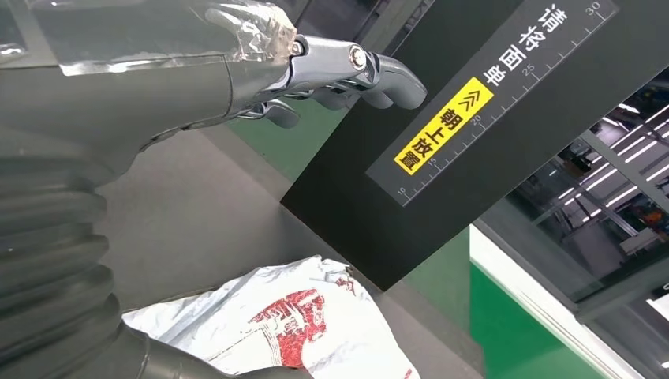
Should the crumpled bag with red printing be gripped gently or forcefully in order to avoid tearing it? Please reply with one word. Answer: Gently
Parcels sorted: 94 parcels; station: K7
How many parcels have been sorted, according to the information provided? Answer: According to the information provided, 94 parcels have been sorted.
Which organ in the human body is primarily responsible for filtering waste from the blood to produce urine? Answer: The kidney is the organ primarily responsible for filtering waste from the blood to produce urine.
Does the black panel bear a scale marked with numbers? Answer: Yes, the black panel bears a scale marked with numbers.
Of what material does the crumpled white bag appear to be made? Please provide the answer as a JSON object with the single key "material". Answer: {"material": "plastic"}
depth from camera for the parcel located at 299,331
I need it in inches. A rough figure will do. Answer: About 9 inches
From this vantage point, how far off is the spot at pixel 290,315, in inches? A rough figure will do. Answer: About 9 inches
